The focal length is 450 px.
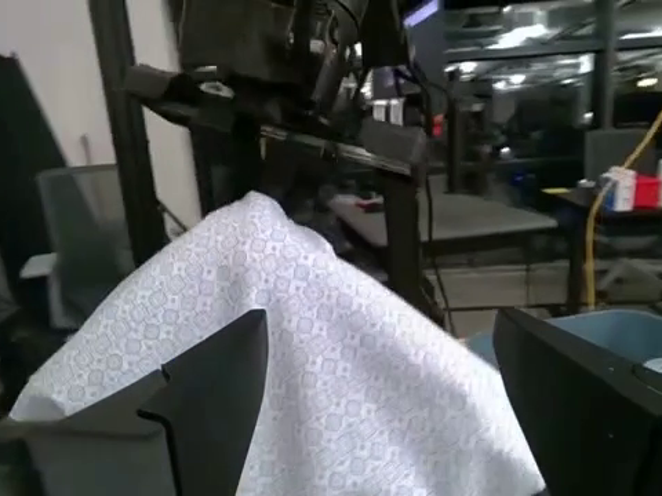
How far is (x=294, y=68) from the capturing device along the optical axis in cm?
24.0

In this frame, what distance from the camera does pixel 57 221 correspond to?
2.348 metres

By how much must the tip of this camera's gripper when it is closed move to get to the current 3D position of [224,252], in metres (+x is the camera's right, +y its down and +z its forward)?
(-0.071, -0.016, 0.129)

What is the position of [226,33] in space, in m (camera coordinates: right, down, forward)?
(-0.053, -0.109, 0.228)

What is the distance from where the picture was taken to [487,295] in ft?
10.616

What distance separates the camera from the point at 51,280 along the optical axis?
1.977m

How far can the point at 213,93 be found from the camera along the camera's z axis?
263 mm

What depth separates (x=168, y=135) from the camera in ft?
11.625

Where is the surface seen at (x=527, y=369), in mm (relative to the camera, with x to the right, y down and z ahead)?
(40, 25, 88)

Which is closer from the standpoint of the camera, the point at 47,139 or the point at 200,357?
the point at 200,357

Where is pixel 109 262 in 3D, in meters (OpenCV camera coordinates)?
(-1.280, 0.084, 2.614)

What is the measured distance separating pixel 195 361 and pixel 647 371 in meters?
0.074

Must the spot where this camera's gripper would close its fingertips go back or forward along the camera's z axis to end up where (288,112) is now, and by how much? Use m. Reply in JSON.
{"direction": "forward", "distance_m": 0.151}

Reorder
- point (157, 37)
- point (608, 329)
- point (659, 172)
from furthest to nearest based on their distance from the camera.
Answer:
point (157, 37)
point (659, 172)
point (608, 329)

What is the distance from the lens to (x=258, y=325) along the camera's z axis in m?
0.095

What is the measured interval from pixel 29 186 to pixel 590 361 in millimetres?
2848

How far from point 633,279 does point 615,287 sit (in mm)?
217

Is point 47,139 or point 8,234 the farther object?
point 47,139

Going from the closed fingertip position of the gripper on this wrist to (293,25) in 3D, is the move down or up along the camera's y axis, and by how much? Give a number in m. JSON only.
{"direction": "up", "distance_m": 0.128}

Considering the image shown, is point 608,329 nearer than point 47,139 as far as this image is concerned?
Yes

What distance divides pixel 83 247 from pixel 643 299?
3483mm

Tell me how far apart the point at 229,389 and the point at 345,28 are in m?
0.243

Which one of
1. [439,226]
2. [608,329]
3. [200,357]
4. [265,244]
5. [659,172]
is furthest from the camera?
[659,172]

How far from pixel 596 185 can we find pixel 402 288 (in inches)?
86.41

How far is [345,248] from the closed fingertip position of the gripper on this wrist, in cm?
104.1

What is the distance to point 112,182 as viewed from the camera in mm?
2733

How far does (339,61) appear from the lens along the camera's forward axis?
264mm
